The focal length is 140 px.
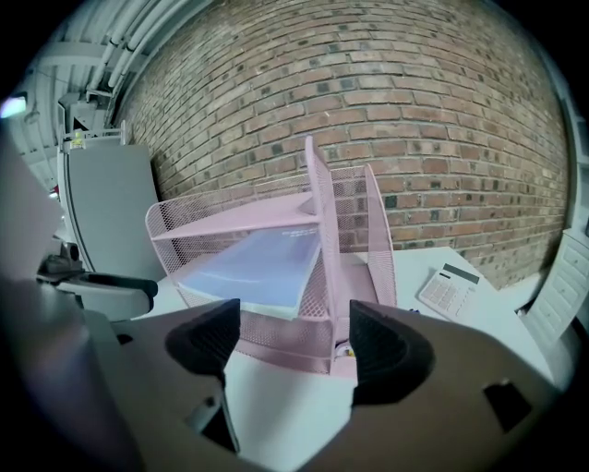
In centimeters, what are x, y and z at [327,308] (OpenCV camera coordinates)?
(2.7, 5.9, 10.5)

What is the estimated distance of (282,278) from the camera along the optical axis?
14.6cm

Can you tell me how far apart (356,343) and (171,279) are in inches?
9.47

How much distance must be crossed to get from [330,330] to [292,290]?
51 millimetres

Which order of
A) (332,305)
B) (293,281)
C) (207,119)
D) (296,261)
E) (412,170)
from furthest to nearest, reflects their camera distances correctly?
(207,119) → (412,170) → (296,261) → (293,281) → (332,305)

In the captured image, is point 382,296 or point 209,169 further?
point 209,169

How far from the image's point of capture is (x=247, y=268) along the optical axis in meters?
0.153

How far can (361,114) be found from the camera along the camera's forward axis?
32.4 cm

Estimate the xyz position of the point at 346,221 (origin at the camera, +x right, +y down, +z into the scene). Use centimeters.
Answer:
(18.0, -5.1, 46.4)

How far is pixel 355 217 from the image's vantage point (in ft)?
1.479

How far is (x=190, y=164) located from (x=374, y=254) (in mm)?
840

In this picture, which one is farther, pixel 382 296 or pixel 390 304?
pixel 382 296

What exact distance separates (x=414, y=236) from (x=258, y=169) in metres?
0.623

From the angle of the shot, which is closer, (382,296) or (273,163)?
(382,296)

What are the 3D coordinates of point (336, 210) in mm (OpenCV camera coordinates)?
(143, -88, 460)

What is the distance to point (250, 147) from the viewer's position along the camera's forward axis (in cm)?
45.4

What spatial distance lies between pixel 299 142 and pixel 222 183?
365 mm

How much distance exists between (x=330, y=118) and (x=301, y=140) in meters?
0.120

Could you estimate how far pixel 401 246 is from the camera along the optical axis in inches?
17.23

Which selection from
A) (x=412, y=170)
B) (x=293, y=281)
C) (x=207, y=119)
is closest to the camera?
(x=293, y=281)

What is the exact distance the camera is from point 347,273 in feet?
1.238

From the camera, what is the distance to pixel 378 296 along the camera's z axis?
253 millimetres

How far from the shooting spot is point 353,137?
0.360m
